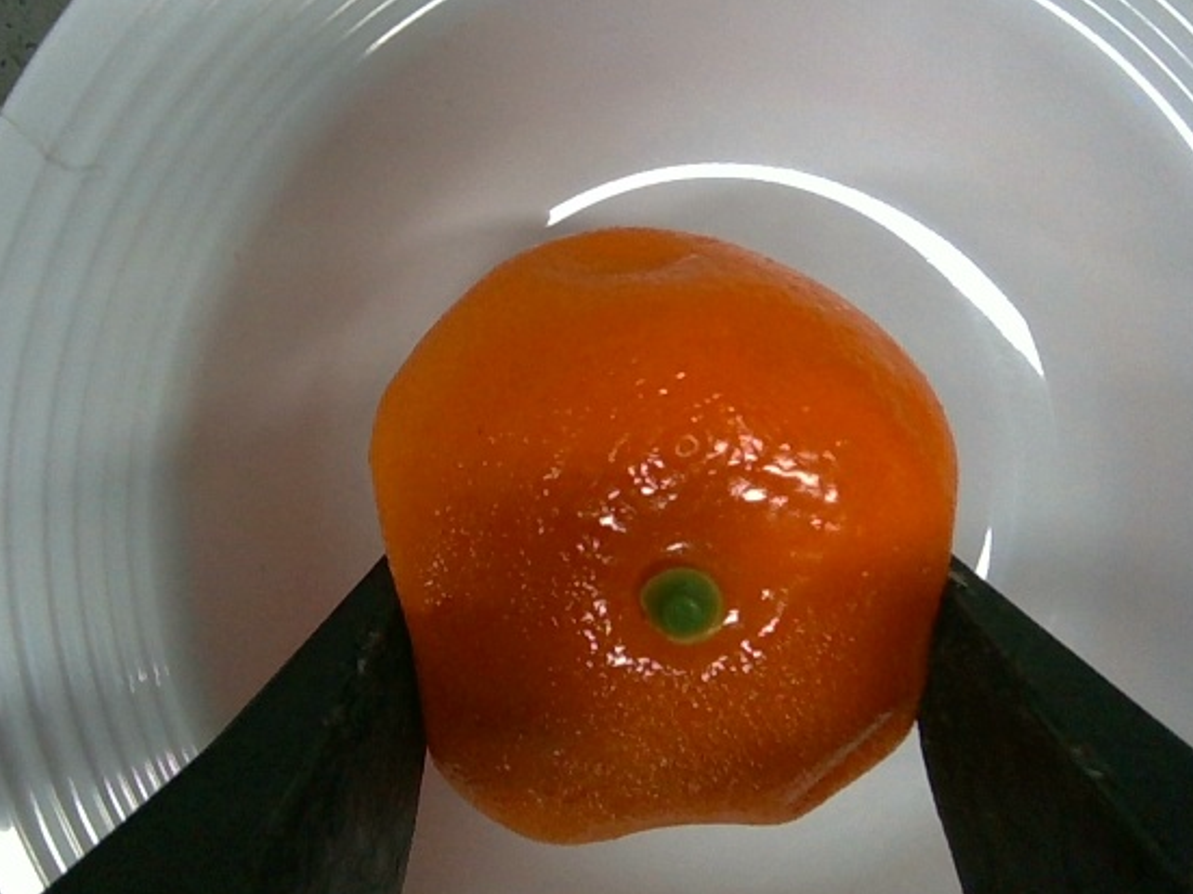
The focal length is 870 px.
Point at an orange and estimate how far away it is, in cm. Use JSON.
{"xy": [663, 472], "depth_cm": 7.9}
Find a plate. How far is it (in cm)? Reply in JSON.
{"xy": [973, 100], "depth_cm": 13.0}
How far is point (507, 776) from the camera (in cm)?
8.5
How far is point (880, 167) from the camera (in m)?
0.137
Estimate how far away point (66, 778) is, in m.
0.104
